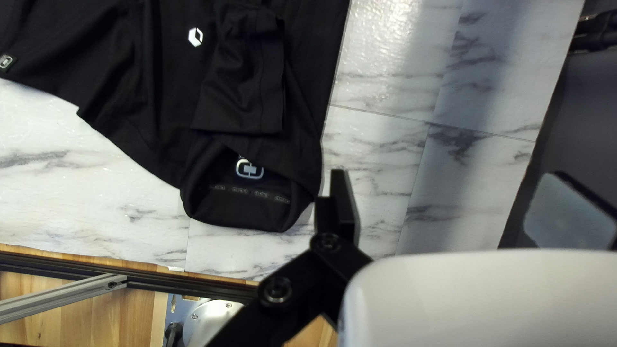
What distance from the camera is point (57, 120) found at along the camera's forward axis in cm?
44.0

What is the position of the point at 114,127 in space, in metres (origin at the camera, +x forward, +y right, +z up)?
(0.440, -0.243, 0.062)

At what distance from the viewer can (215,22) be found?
16.38 inches

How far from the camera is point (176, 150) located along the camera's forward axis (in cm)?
45.2

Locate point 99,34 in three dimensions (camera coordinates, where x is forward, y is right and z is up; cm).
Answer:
(41.4, -24.6, 17.1)

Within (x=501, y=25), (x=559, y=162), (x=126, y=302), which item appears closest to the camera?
(x=501, y=25)

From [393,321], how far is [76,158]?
0.506 meters

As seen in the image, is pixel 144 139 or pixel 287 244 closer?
pixel 144 139

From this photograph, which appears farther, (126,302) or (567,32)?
(126,302)

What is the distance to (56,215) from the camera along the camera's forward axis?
473mm

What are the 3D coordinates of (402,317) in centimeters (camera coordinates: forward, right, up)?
(6.5, 1.9, -2.7)

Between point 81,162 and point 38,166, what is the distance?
0.058m

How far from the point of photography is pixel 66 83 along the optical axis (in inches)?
16.89

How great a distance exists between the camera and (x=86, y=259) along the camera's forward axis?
49.3 centimetres

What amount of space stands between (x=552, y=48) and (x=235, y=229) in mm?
493

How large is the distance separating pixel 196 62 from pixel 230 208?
0.196m

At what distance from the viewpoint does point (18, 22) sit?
40.9 cm

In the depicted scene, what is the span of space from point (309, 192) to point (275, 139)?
0.085 m

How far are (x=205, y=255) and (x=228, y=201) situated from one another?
0.317ft

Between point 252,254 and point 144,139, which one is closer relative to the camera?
point 144,139

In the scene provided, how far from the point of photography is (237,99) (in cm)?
44.2

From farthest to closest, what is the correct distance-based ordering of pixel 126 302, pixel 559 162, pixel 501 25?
pixel 126 302, pixel 559 162, pixel 501 25

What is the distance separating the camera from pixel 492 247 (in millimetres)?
520
